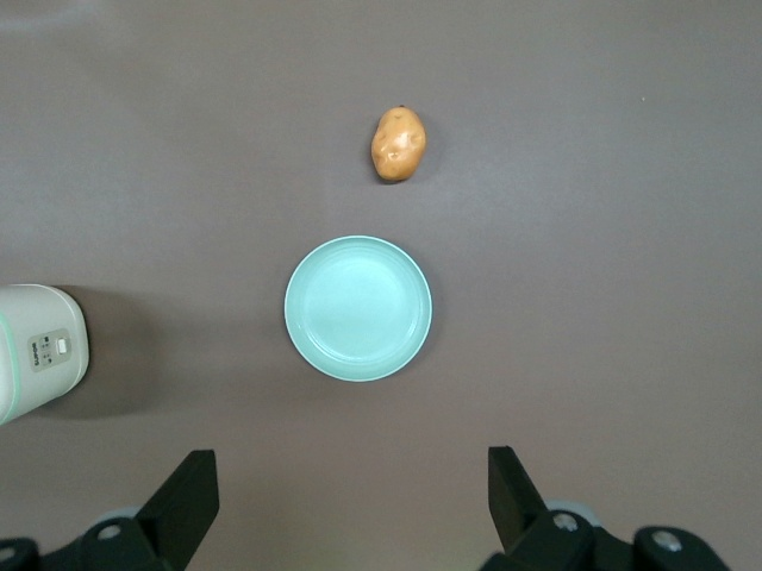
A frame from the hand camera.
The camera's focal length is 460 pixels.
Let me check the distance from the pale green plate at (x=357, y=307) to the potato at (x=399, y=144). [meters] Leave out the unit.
0.221
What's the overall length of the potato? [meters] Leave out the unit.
0.092
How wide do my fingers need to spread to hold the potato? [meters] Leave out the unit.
0.066
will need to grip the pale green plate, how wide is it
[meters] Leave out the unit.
0.198
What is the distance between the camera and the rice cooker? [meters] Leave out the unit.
0.536
